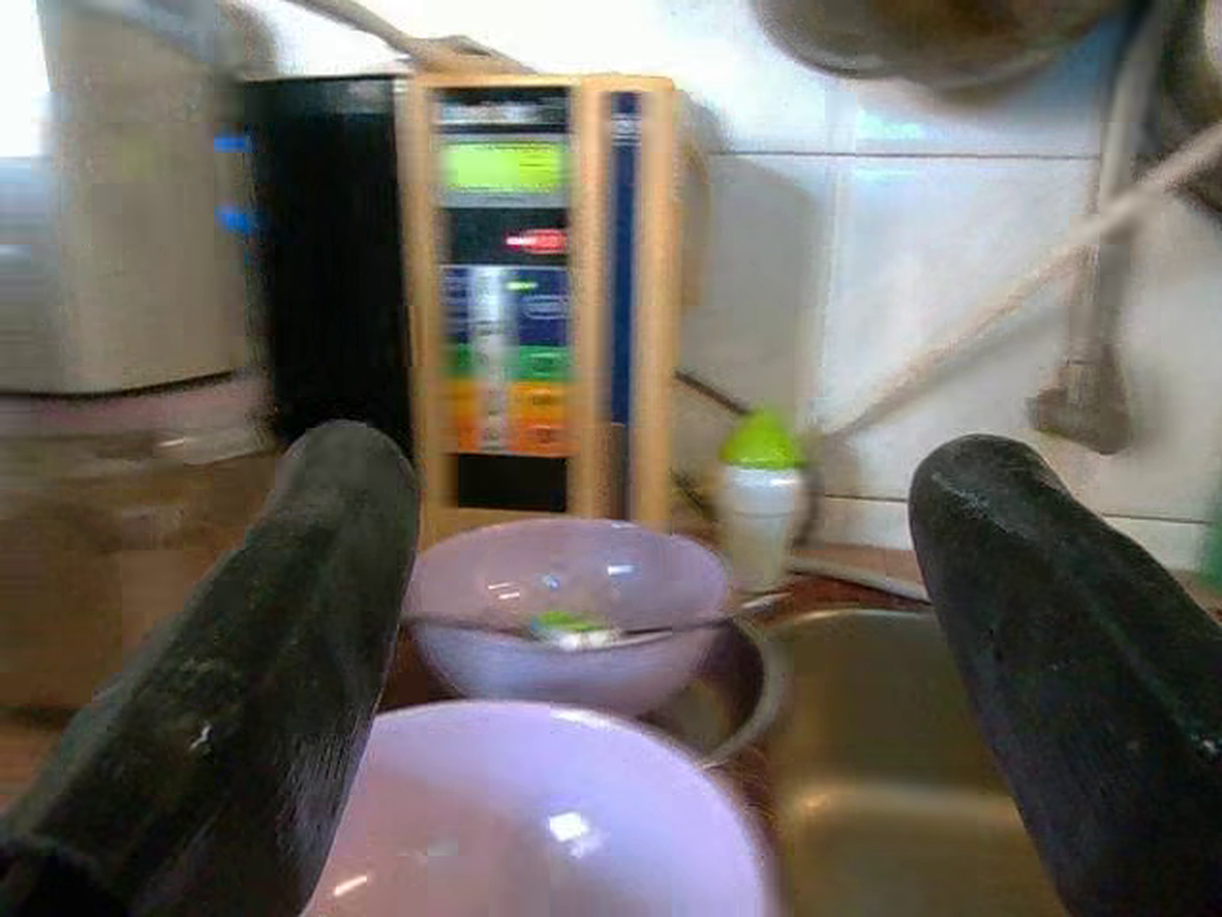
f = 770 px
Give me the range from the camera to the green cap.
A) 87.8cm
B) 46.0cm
B
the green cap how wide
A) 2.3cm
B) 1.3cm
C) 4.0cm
C
